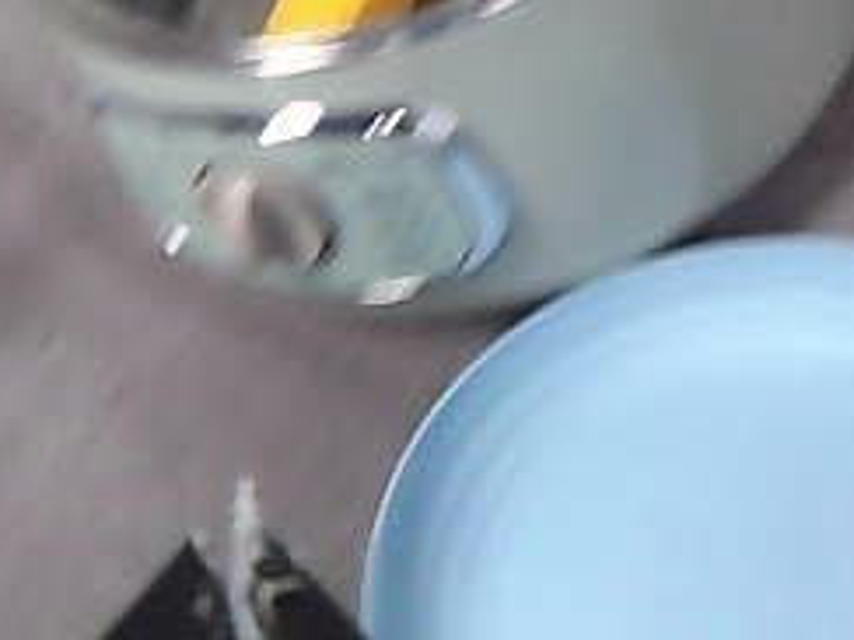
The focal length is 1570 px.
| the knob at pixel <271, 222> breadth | 0.04 metres. |
